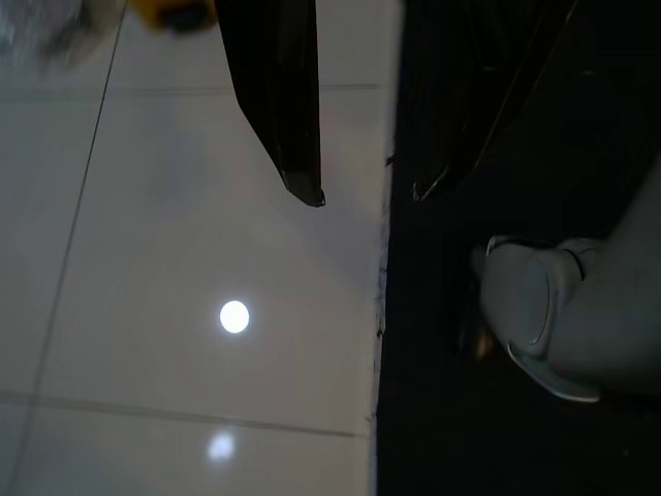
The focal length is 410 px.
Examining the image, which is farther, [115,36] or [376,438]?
[115,36]

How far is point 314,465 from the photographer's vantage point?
0.581 m

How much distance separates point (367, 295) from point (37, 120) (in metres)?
0.746

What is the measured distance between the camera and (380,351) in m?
0.601

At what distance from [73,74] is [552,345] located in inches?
37.58

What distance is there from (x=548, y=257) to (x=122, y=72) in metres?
0.843

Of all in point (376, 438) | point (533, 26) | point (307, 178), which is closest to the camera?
point (533, 26)

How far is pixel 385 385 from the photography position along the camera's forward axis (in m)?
0.589

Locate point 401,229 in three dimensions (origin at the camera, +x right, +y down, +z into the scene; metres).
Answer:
(0.109, -0.037, 0.629)

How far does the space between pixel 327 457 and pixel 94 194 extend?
2.062 ft

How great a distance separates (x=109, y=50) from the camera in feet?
2.654

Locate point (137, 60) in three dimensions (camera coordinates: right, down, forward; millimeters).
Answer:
(-378, -381, 800)

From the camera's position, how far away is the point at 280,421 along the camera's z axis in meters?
0.609

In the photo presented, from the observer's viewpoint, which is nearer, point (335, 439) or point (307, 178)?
point (307, 178)

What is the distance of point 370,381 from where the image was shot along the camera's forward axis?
599mm

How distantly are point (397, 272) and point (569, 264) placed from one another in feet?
1.166

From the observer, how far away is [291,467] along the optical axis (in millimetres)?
587

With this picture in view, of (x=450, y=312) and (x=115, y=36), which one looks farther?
(x=115, y=36)

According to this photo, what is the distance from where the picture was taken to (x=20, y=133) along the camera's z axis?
81.4cm

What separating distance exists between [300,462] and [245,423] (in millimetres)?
99

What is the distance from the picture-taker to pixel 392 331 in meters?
0.602

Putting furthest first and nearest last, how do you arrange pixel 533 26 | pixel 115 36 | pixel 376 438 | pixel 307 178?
1. pixel 115 36
2. pixel 376 438
3. pixel 307 178
4. pixel 533 26

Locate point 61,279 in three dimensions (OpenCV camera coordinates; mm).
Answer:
(-490, 46, 742)
